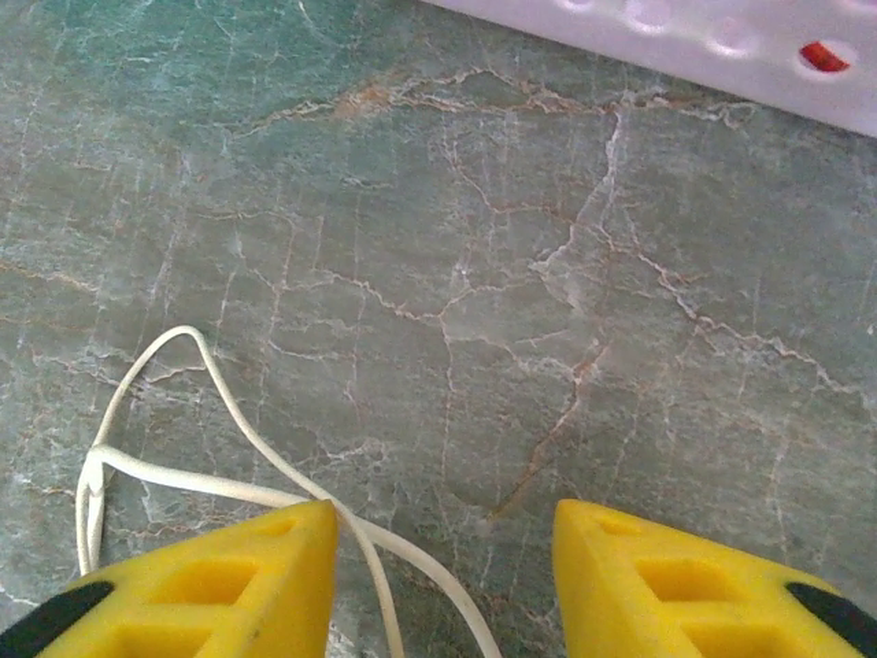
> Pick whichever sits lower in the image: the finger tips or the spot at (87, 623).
The spot at (87, 623) is lower in the image.
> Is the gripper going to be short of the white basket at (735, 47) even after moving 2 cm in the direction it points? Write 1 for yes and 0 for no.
1
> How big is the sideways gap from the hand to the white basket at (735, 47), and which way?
That's 2.0 in right.
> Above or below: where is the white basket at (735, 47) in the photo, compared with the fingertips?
The white basket at (735, 47) appears above the fingertips in the photo.
